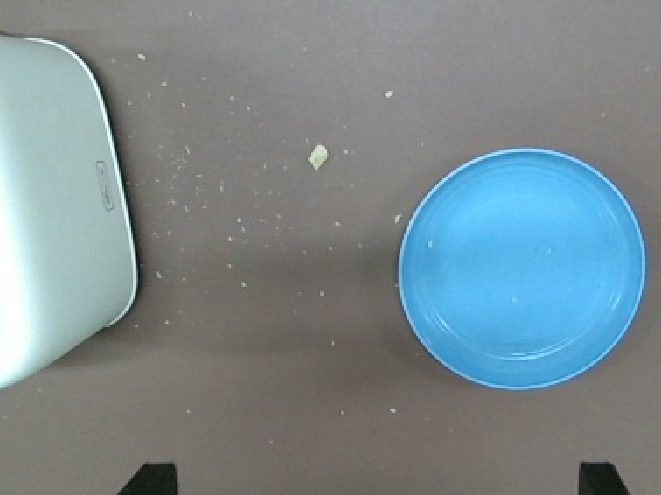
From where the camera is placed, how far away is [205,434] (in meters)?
0.61

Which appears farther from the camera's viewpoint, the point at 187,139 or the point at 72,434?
the point at 72,434

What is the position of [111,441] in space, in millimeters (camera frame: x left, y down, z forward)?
(188, 168, 624)

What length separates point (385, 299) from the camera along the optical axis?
57.0 cm

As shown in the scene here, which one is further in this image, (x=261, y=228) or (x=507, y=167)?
(x=261, y=228)

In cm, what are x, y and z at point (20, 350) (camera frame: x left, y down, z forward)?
(18.4, 6.1, 43.5)

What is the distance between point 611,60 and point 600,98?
3.1 centimetres

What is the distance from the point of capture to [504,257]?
1.794 ft

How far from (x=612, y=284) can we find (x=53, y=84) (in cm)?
44.5

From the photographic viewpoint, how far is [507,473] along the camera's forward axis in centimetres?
59.1

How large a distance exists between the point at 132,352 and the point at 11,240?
205 millimetres

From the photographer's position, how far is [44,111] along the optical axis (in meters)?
0.46

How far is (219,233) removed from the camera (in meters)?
0.57

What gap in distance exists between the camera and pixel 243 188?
563mm

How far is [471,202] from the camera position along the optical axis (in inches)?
21.19

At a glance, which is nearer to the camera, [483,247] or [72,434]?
[483,247]

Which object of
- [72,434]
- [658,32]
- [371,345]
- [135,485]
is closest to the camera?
[135,485]

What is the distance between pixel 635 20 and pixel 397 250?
265 millimetres

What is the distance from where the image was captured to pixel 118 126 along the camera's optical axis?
56.4 centimetres

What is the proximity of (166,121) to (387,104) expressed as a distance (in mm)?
176

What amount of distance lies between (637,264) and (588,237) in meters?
0.04

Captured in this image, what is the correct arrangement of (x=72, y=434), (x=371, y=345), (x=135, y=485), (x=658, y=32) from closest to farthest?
1. (x=135, y=485)
2. (x=658, y=32)
3. (x=371, y=345)
4. (x=72, y=434)

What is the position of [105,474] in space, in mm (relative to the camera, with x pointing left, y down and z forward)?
(194, 199, 632)
